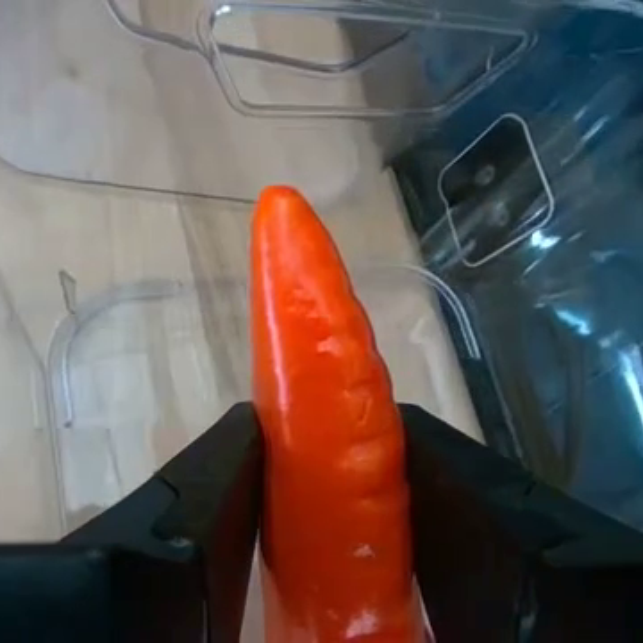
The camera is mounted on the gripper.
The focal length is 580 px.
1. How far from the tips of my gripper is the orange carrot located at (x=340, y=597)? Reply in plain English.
The orange carrot located at (x=340, y=597) is located 3.3 cm from the end effector's fingertips.
